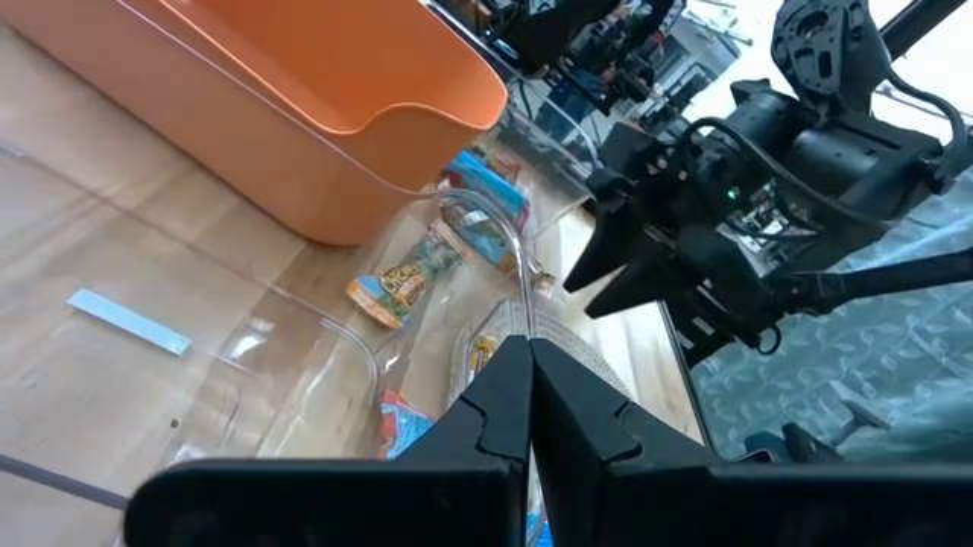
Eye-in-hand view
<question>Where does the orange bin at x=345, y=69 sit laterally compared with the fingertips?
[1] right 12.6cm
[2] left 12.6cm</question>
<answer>[2] left 12.6cm</answer>
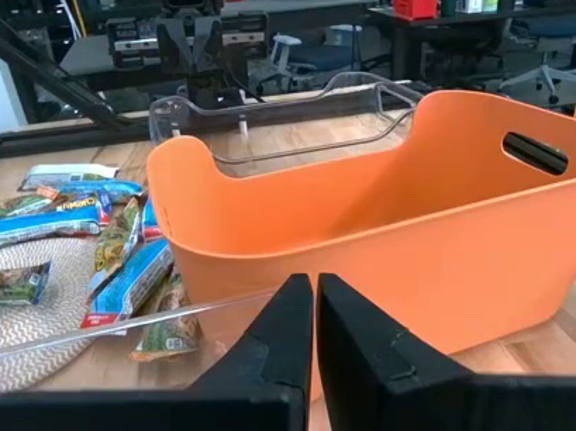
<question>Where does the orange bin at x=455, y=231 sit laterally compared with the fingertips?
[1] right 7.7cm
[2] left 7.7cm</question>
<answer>[1] right 7.7cm</answer>
